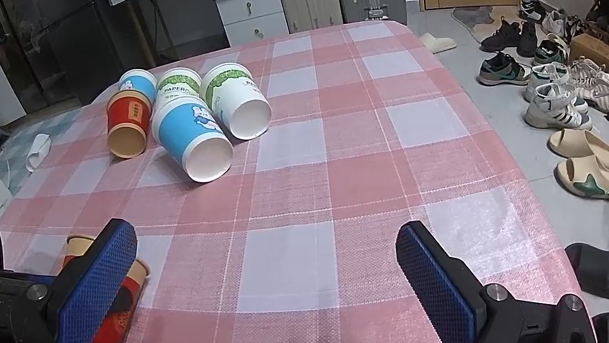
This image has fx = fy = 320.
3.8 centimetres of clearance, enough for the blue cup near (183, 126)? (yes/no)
no
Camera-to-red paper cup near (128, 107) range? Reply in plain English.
About 40.9 centimetres from the camera.
